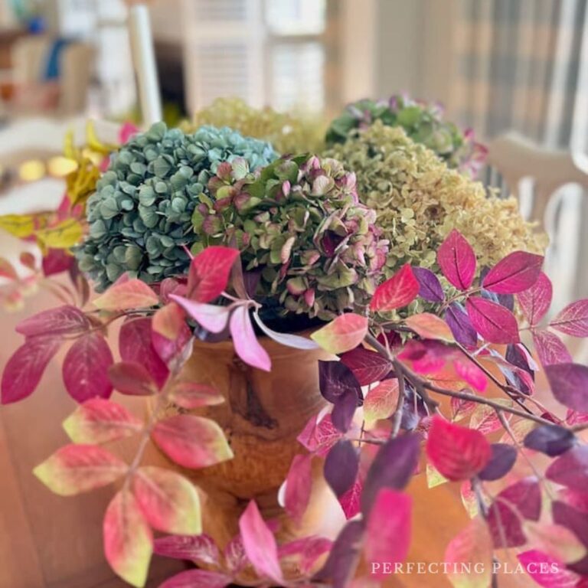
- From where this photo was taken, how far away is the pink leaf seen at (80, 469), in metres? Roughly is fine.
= 0.74
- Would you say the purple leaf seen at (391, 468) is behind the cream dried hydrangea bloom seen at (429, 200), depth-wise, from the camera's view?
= No.
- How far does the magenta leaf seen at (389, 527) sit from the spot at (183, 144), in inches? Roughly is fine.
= 19
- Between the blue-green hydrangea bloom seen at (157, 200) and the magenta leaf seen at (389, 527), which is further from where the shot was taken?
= blue-green hydrangea bloom
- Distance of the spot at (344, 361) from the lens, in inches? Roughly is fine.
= 36
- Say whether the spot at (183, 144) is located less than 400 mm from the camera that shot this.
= No.
